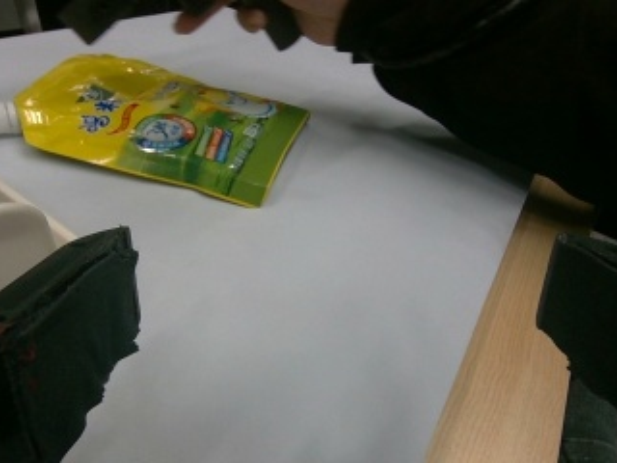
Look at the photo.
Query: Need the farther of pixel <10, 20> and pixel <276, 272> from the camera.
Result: pixel <10, 20>
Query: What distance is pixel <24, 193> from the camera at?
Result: 9.2 inches
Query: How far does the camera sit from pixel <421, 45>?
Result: 10.8 inches
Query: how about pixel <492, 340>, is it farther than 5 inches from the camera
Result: yes
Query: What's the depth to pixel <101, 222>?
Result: 8.8 inches
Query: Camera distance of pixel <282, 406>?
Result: 6.4 inches
